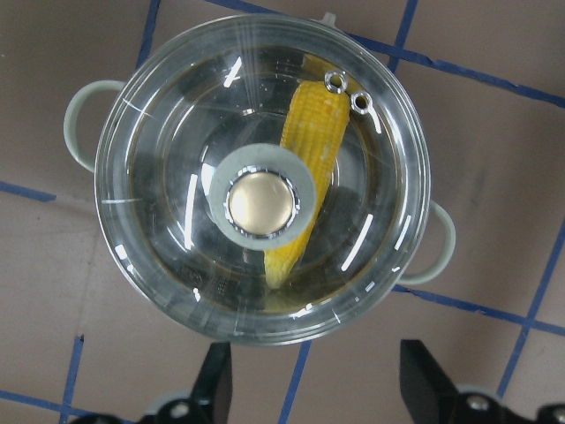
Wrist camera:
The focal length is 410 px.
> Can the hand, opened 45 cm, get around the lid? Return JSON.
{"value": true}
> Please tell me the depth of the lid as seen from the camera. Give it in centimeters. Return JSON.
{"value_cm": 33.8}
